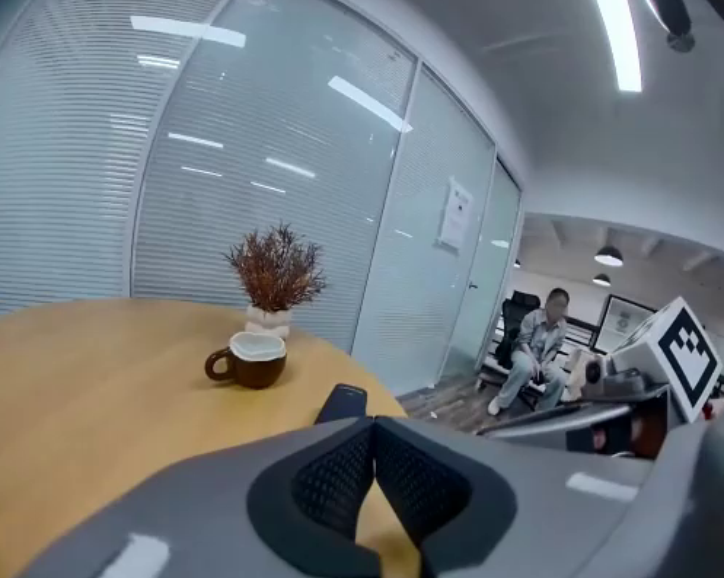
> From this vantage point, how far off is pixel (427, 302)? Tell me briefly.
Its depth is about 155cm.
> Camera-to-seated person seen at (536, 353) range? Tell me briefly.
151cm, roughly.
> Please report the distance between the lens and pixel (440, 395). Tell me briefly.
172cm or so.
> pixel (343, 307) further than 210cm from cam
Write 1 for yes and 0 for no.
0
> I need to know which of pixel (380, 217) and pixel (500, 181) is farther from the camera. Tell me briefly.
Probably pixel (500, 181).
